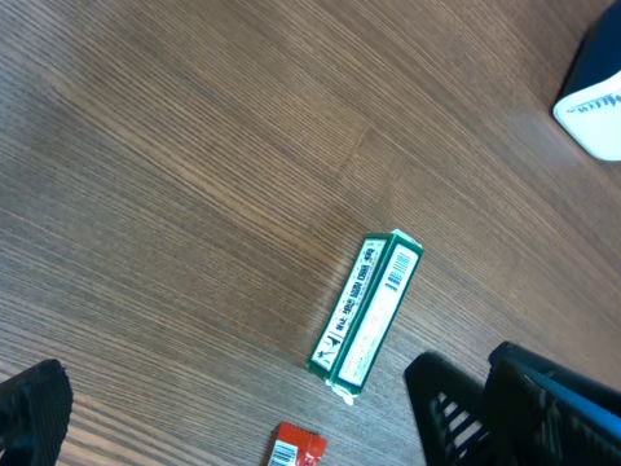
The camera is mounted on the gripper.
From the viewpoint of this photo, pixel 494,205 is 33.3 cm away.
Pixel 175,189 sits 22.6 cm from the camera.
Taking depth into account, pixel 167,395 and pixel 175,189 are 11.3 cm apart.
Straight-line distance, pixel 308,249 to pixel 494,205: 16.2 cm.
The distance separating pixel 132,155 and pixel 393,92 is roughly 17.6 cm.
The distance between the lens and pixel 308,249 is 26.2 cm.
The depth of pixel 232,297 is 24.1 cm.
